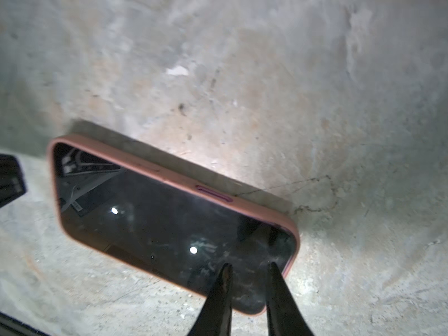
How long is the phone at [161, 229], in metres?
Maybe 0.151 m.

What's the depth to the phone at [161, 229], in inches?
About 4.6 in.

